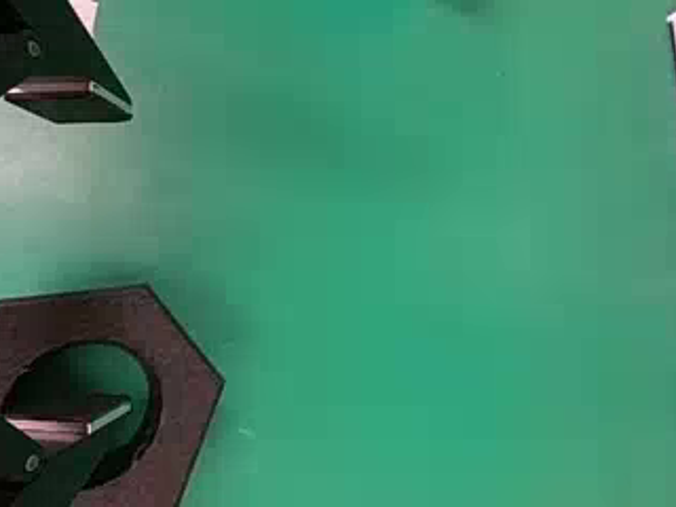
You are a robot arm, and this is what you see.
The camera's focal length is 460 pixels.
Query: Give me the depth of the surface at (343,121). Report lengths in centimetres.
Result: 29.2 cm
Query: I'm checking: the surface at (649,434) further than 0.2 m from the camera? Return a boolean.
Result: True
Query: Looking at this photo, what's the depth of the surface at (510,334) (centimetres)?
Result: 32.3 cm
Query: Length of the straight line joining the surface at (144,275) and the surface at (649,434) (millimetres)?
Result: 412 mm
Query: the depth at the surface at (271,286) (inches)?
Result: 9.8 in
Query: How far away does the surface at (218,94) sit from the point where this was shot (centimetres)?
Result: 25.6 cm
